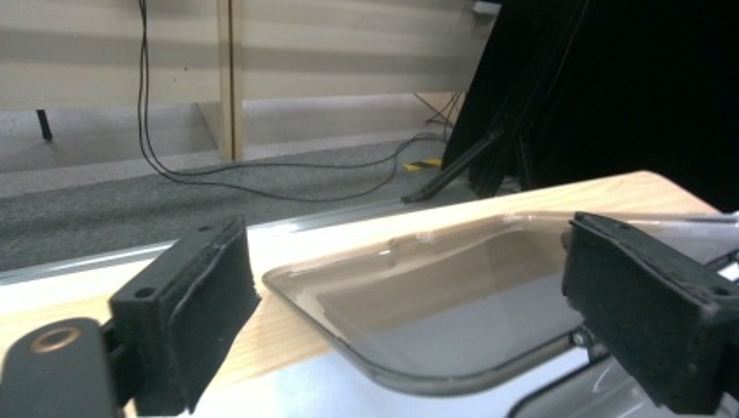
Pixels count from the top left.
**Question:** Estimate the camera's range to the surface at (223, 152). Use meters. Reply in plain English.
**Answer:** In this image, the depth of the surface at (223, 152) is roughly 1.352 meters.

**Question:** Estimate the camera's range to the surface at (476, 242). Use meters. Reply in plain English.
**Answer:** In this image, the depth of the surface at (476, 242) is roughly 0.307 meters.

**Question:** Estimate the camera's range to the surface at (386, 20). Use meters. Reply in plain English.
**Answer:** In this image, the depth of the surface at (386, 20) is roughly 1.284 meters.

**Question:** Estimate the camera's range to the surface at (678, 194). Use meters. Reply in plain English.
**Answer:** In this image, the depth of the surface at (678, 194) is roughly 0.442 meters.

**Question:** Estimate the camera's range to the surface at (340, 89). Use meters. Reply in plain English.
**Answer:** In this image, the depth of the surface at (340, 89) is roughly 1.394 meters.

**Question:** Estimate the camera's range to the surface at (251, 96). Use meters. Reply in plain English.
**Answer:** In this image, the depth of the surface at (251, 96) is roughly 1.254 meters.

